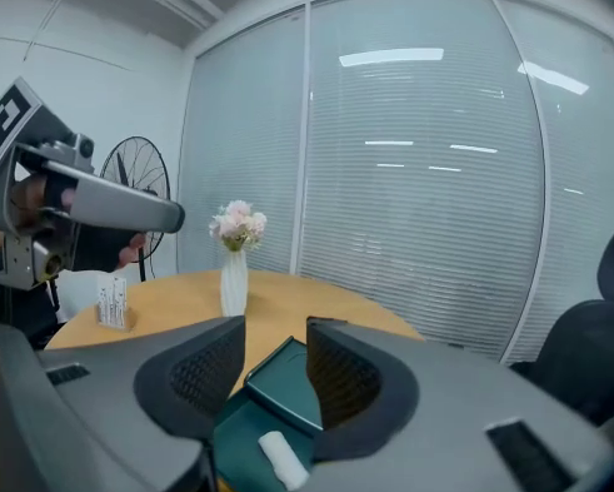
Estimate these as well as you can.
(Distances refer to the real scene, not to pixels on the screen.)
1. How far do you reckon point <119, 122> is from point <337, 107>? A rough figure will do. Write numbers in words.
sixty-three inches
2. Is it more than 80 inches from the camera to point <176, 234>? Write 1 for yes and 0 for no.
0
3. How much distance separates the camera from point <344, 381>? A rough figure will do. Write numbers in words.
three inches
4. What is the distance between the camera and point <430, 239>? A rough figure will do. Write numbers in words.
twenty-nine inches
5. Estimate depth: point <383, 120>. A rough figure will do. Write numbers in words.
twenty-eight inches
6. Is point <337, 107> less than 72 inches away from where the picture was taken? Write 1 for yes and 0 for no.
1
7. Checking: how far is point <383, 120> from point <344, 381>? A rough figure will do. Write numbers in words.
thirty-six inches
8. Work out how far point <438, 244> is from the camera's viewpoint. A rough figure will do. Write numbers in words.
twenty-eight inches
